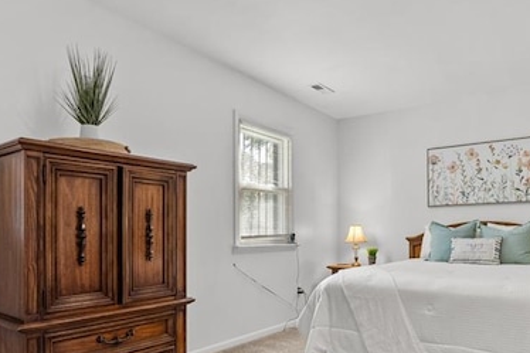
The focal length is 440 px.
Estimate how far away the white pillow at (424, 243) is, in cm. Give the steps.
Edge pixels: (428, 222), (424, 260)
Physical span ~ 39.3 cm
Span in pixels = sqrt((428 - 424)**2 + (260 - 222)**2) = 38 px
Depth = focal length * physical span / span in pixels = 440 * 39.3 / 38 = 455.1 cm
